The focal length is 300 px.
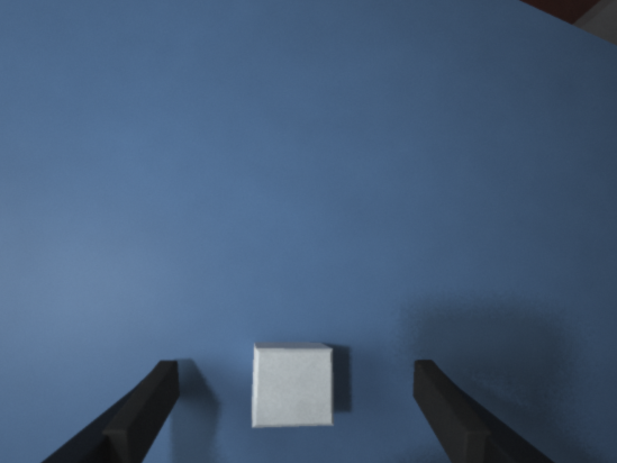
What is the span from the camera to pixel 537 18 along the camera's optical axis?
0.221 metres

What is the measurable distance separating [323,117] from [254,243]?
0.080 meters

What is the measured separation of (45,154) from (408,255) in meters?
0.181

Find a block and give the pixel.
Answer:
(292, 384)

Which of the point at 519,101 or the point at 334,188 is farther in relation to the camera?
the point at 519,101

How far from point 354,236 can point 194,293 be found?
0.081 metres

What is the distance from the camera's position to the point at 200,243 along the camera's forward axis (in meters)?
0.139

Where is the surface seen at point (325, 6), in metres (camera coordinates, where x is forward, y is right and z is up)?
(0.188, 0.010, 0.139)

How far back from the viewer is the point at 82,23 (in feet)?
0.505

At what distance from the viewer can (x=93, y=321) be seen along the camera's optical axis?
0.402 ft

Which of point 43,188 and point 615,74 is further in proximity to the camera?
point 615,74

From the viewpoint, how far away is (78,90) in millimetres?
145

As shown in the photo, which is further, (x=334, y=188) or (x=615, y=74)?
(x=615, y=74)

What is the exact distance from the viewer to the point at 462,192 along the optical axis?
174 mm

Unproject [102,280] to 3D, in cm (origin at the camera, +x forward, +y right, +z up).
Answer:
(12.7, -8.9, -2.1)

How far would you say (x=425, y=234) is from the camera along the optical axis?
0.163 meters

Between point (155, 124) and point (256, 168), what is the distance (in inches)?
2.17

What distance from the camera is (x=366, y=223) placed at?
158 millimetres
